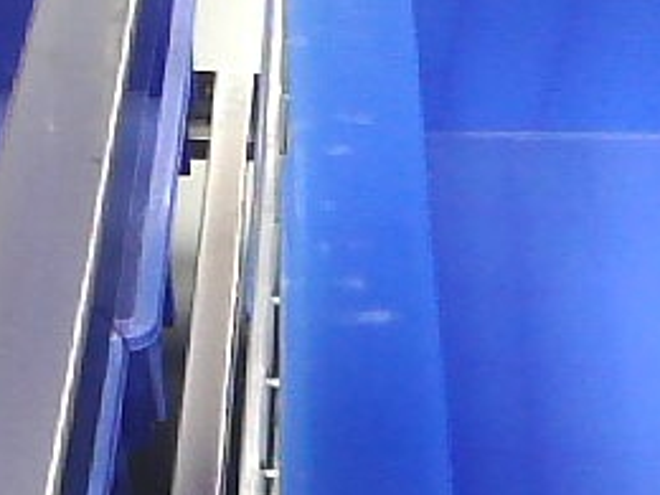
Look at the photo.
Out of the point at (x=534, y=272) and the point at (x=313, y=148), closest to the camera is the point at (x=313, y=148).
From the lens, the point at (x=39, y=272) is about 14.7 in away.
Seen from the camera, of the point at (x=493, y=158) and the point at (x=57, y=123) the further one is the point at (x=57, y=123).
